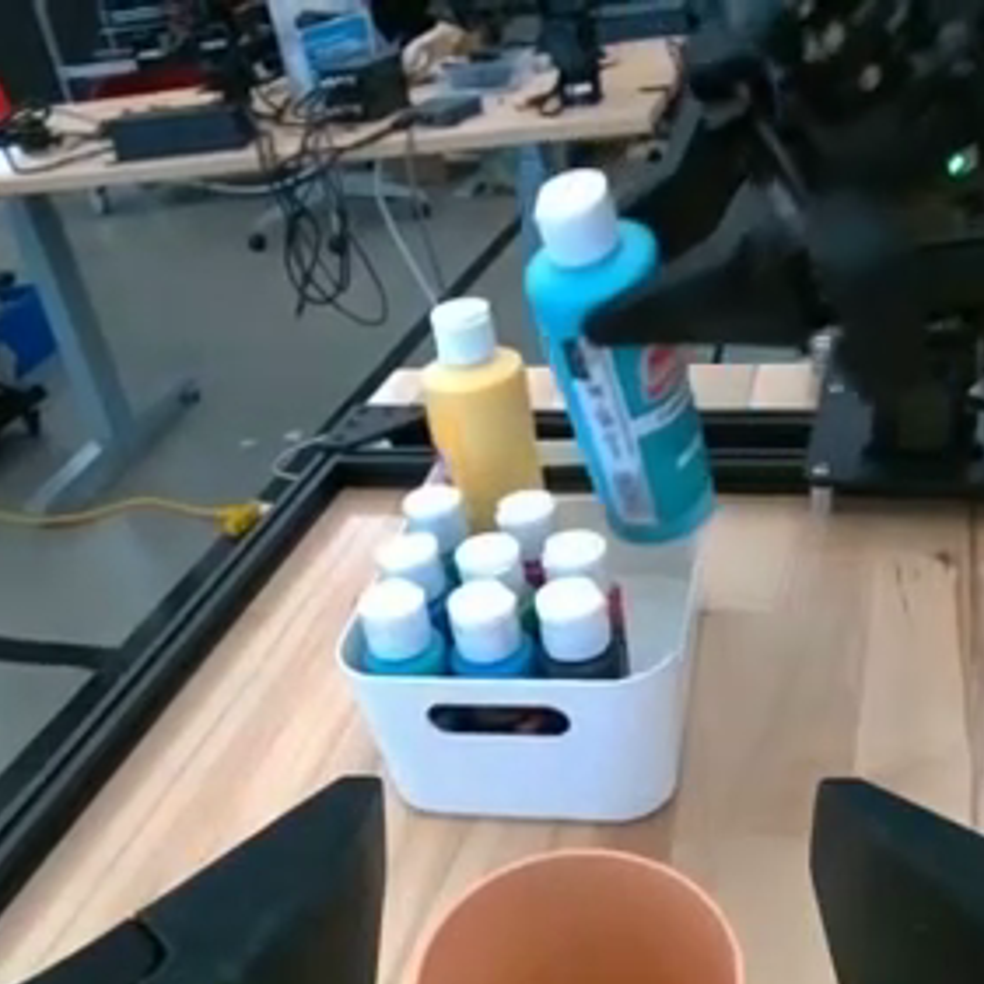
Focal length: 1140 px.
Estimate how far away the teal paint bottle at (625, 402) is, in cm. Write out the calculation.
Real span: about 15.3 cm
Opposite edges: (566, 173), (661, 542)
Span in the image = sqrt((661 - 566)^2 + (542 - 173)^2) = 381 px
Depth = focal length * real span / span in the image = 1140 * 15.3 / 381 = 45.8 cm
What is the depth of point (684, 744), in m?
0.507
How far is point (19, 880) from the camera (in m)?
0.494
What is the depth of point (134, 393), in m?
3.199
